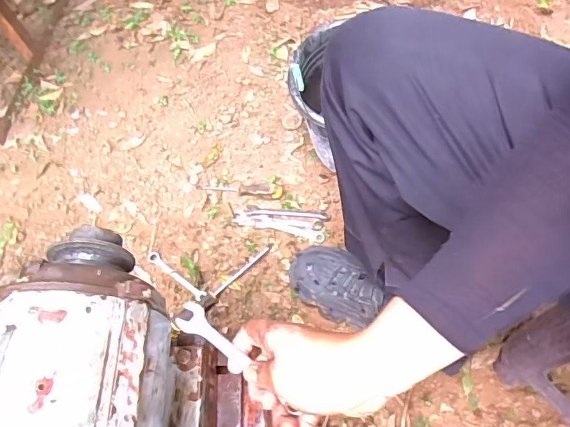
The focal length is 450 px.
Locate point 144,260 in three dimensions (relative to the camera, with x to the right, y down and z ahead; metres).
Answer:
(-0.277, 0.093, 0.884)

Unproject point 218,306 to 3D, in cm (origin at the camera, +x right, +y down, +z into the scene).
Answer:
(-12.1, 16.8, 81.7)

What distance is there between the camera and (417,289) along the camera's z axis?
0.329 m

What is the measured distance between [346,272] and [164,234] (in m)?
0.379

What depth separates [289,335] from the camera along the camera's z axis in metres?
0.355

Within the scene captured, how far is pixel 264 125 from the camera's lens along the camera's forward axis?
102.2 cm

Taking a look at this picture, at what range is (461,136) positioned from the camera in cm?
41.5

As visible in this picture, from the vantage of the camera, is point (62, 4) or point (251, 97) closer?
point (251, 97)

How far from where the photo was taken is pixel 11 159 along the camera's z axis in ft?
3.349

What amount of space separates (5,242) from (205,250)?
0.408 metres

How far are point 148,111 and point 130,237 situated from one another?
1.080ft

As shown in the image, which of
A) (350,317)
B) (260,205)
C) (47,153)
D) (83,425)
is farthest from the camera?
(47,153)

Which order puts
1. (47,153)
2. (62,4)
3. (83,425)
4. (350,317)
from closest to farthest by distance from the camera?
(83,425) < (350,317) < (47,153) < (62,4)

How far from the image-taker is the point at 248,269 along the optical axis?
0.853m

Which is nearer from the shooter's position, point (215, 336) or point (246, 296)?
point (215, 336)

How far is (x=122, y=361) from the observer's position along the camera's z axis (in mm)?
307

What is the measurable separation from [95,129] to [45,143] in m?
0.111

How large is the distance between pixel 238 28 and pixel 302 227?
606 millimetres

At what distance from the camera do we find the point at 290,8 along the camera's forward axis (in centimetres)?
120.5

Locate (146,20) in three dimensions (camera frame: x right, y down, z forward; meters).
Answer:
(-0.369, -0.517, 1.201)

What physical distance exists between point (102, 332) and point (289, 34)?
3.264 ft

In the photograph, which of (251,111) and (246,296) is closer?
(246,296)

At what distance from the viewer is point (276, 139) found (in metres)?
1.003
